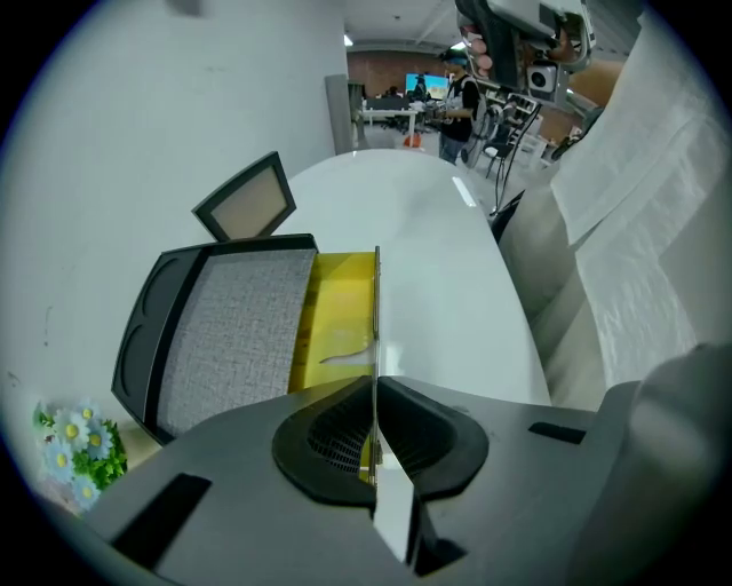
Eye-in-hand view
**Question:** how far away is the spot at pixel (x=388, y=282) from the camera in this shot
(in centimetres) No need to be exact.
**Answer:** Looks like 21cm.

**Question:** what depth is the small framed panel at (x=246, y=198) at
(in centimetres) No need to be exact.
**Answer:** Estimated at 20cm.

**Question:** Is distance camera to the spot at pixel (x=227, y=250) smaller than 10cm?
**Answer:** No.

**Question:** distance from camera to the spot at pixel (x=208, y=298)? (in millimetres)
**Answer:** Estimated at 139mm.

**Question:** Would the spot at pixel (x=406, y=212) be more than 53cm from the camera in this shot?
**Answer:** No.

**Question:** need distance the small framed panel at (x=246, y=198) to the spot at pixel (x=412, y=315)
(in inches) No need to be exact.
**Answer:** Somewhere around 11in.

